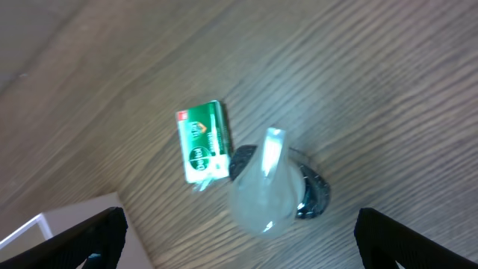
gripper opening for the green packet at (205, 140):
5.8 cm
the green packet at (205, 140) depth:
27.9 cm
approx. length of the green packet at (205, 140):
8.9 cm
